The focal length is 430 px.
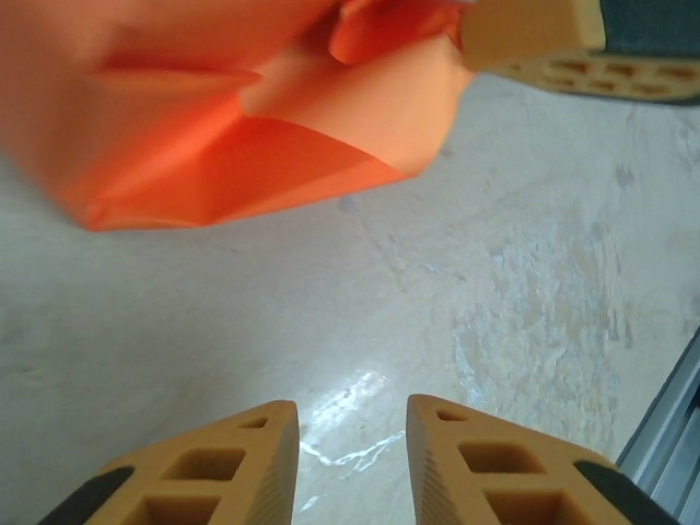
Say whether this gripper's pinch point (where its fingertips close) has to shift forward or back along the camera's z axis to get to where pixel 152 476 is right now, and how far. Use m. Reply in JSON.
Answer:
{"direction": "back", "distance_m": 0.032}

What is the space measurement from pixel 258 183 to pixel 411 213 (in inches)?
2.84

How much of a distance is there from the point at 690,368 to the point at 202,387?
0.317 m

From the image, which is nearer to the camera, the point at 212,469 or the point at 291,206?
the point at 212,469

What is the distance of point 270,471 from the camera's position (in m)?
0.067

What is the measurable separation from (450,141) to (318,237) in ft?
0.265

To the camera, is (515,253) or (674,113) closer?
(515,253)

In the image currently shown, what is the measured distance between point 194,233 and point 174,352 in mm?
33

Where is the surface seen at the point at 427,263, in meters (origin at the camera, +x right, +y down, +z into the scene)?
(0.032, 0.001, 0.167)

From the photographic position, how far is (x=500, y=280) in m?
0.190

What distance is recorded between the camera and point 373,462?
14.2cm

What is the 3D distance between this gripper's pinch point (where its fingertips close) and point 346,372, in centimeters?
4.8

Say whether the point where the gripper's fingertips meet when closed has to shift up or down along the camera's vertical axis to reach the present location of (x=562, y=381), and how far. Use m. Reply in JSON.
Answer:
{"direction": "down", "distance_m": 0.025}

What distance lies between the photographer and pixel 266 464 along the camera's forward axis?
65 millimetres

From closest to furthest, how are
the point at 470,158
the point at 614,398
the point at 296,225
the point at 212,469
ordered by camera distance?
the point at 212,469 < the point at 296,225 < the point at 470,158 < the point at 614,398

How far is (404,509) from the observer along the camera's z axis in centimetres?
14.8

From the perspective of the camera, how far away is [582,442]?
208 mm

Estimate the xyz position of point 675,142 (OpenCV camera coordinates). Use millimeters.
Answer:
(249, -88, 318)

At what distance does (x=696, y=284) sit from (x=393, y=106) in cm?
31.4

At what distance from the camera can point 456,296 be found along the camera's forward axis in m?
0.173

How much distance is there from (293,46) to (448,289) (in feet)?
0.344

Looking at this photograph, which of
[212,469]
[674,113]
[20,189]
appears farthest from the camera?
[674,113]

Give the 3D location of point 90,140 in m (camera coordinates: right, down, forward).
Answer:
(-0.058, -0.027, 0.097)

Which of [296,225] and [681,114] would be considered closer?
[296,225]

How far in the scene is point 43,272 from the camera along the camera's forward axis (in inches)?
3.95

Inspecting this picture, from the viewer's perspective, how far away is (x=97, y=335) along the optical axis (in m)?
0.105

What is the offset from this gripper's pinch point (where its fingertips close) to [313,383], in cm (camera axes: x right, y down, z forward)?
(-1.1, 0.5, 4.1)
